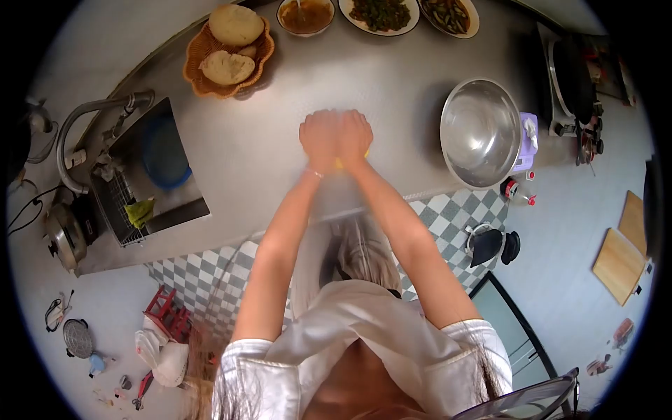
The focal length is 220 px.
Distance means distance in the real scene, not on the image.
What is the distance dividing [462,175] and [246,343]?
1.827 feet

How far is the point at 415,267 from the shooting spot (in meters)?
0.290

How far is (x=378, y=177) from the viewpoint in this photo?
392 millimetres

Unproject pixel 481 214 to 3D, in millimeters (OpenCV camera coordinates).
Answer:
(1196, 31, 1447)

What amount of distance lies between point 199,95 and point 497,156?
29.40 inches

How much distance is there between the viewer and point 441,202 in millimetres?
1383

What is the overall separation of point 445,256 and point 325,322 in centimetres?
164.4

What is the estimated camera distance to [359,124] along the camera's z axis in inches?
15.93

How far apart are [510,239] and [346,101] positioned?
4.867 feet

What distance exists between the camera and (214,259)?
1.623 meters

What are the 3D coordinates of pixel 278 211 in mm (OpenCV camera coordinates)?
(-94, 2, 362)

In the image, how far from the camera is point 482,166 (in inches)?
18.69

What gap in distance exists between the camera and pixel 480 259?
1.369m

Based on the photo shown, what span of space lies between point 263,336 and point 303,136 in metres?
0.368

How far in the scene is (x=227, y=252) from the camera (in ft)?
5.086

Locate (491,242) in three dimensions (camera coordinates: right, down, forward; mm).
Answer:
(1208, 245, 1316)

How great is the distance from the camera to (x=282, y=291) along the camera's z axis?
0.981 ft

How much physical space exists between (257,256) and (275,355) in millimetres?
147
